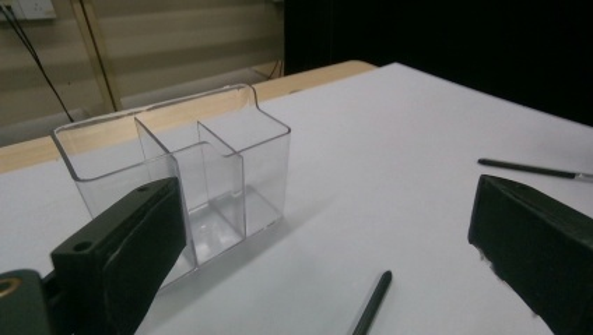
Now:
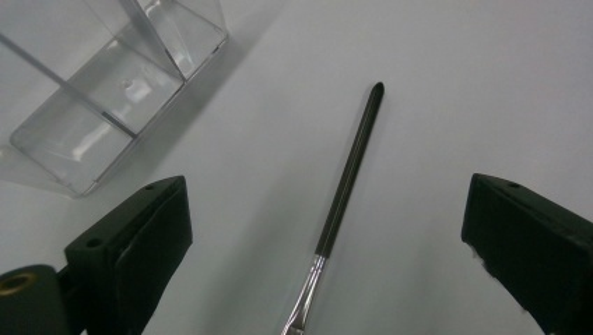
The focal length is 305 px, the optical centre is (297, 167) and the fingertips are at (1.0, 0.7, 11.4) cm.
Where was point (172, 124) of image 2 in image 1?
[225, 266]
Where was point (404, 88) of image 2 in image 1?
[409, 282]
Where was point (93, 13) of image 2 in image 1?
[205, 182]
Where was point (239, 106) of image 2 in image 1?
[278, 265]
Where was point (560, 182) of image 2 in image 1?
out of view
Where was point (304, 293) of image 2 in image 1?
out of view
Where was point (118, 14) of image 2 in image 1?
[222, 186]
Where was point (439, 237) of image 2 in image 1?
out of view
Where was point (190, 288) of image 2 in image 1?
out of view
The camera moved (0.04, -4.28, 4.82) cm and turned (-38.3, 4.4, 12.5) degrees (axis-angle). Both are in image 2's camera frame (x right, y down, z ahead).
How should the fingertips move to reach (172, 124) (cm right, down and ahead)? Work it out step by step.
Same point in image 1: (225, 266)
Lens distortion: small
Corrected for the turn = (225, 266) rotated by (38.3, -4.4, -12.5) degrees = (200, 72)
Shift in y = 72 − 124 = -52 px
Pixels from centre = 72 − 167 = -95 px
Depth = (focal length × move down − pixels from centre × move ahead) / shift = (305 × (-4.28) − (-95) × 4.82) / (-52) = (-1305.4 − (-457.9)) / (-52) = -847.5 / (-52) = 16.3 cm
Right of the camera = (x − centre x) × depth / focal length = (172 − 297) × 16.3 / 305 = -6.7 cm
Down from the camera = (y − centre y) × depth / focal length = (124 − 167) × 16.3 / 305 = -2.3 cm
From the fingertips = (right, down, depth) − fingertips = (-6.7, -2.3, 16.3) − (1.0, 0.7, 11.4) = (-7.7, -3.0, 4.9) cm
Between the fingers? no
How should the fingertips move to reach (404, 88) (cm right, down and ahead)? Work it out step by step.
Same point in image 1: (409, 282)
Lens distortion: small
Corrected for the turn = (409, 282) rotated by (38.3, -4.4, -12.5) degrees = (382, 47)
Shift in y = 47 − 88 = -41 px
Pixels from centre = 47 − 167 = -120 px
Depth = (focal length × move down − pixels from centre × move ahead) / shift = (305 × (-4.28) − (-120) × 4.82) / (-41) = (-1305.4 − (-578.4)) / (-41) = -727 / (-41) = 17.7 cm
Right of the camera = (x − centre x) × depth / focal length = (404 − 297) × 17.7 / 305 = 6.2 cm
Down from the camera = (y − centre y) × depth / focal length = (88 − 167) × 17.7 / 305 = -4.6 cm
From the fingertips = (right, down, depth) − fingertips = (6.2, -4.6, 17.7) − (1.0, 0.7, 11.4) = (5.2, -5.3, 6.3) cm
Between the fingers? no
